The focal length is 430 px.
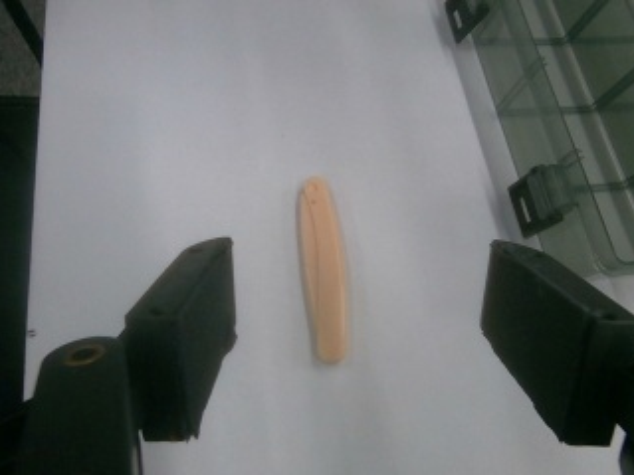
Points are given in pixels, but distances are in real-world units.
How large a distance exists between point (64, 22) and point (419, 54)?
18.3cm

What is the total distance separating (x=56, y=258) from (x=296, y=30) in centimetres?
16.2

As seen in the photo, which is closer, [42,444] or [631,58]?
[42,444]

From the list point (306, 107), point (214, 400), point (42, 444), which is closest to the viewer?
point (42, 444)

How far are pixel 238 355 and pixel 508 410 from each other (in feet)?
0.380

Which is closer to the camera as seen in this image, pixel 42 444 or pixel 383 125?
pixel 42 444

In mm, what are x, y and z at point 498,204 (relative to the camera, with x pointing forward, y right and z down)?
(213, 90, -16)

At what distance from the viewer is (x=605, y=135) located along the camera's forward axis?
23.5 cm

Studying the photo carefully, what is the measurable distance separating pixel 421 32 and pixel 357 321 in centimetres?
16.8

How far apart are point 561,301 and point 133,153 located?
18.1 cm

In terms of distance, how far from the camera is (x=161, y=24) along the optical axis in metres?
0.220

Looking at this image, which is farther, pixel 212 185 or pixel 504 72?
pixel 504 72

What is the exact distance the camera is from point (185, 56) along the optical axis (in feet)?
0.706

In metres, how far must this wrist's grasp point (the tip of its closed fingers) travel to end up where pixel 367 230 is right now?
0.088

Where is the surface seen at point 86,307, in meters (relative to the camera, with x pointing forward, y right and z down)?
(0.171, -0.091, 0.028)

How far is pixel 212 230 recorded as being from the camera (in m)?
0.188

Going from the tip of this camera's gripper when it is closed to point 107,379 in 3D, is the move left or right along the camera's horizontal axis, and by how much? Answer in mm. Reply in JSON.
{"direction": "left", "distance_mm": 39}

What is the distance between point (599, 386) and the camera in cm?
6.9

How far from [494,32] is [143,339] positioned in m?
0.230

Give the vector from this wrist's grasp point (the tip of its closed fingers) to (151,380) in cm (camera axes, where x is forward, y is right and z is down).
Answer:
(-4.3, -3.6, 1.7)

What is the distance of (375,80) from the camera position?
0.227 meters

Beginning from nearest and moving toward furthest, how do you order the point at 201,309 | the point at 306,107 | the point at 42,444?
the point at 42,444 < the point at 201,309 < the point at 306,107

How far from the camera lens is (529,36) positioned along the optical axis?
19.6cm

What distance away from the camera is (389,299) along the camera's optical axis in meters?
0.189

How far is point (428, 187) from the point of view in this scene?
8.29 inches

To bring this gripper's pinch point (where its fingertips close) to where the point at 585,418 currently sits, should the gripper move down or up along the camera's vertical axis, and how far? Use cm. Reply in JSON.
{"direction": "down", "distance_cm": 2.4}

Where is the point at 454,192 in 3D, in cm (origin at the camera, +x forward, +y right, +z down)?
(21.1, 6.8, -2.2)
